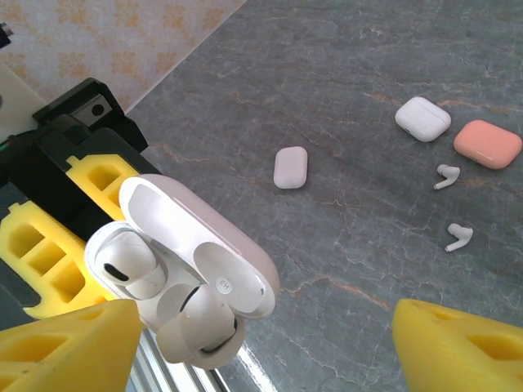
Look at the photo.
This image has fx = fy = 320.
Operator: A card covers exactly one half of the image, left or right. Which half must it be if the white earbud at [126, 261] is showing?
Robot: right
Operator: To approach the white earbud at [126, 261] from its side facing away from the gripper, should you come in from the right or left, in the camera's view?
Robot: left
